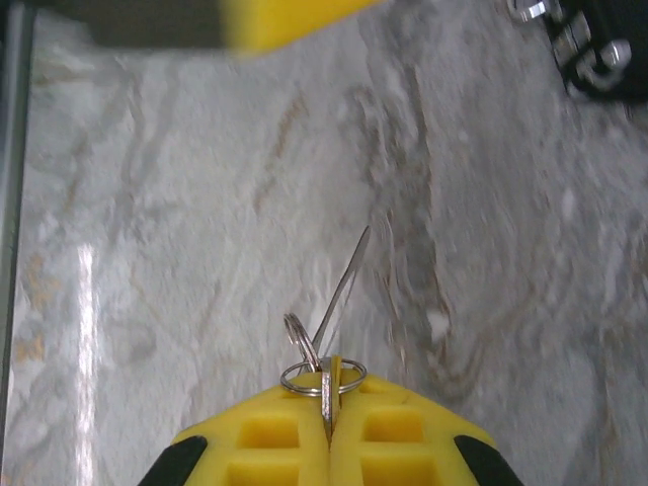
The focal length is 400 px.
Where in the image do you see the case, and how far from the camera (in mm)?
[597, 52], 362 mm

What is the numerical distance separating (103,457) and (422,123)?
1.161 ft

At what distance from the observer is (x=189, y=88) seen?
1.103ft

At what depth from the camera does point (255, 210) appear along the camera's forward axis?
310mm

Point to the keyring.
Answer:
[322, 378]

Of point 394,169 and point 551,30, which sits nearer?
point 394,169

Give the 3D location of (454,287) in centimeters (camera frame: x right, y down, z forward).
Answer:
(10.3, 3.5, 31.5)

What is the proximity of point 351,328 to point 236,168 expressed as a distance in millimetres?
156

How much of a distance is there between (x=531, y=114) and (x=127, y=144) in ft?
1.224

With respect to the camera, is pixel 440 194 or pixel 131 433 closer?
pixel 131 433

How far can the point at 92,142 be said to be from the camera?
12.05 inches

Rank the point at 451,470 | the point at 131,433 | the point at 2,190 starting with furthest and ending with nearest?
the point at 2,190, the point at 131,433, the point at 451,470

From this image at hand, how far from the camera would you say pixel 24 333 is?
0.255 metres

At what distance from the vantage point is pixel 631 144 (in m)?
0.399

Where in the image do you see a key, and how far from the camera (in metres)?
[356, 259], 0.310 metres

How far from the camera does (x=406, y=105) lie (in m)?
0.368

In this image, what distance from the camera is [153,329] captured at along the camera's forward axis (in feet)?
0.880

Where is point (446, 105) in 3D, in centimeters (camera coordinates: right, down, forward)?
(11.5, -13.1, 37.6)

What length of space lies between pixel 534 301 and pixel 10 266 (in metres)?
0.392

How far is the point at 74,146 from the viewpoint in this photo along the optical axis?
0.302 metres
